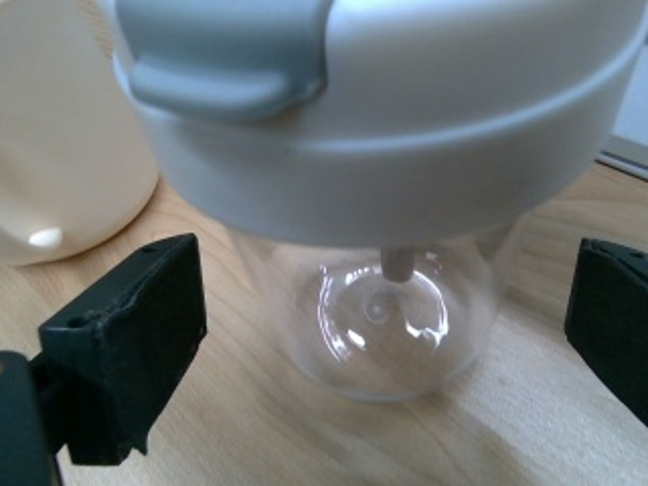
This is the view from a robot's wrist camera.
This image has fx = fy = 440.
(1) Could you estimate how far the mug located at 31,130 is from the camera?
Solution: 14.9 centimetres
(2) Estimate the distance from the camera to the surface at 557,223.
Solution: 16.4 centimetres
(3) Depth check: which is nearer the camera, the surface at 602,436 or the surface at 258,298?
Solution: The surface at 602,436
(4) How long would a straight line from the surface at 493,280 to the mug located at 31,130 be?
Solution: 16.4 centimetres
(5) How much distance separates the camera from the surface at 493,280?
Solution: 15.3 centimetres
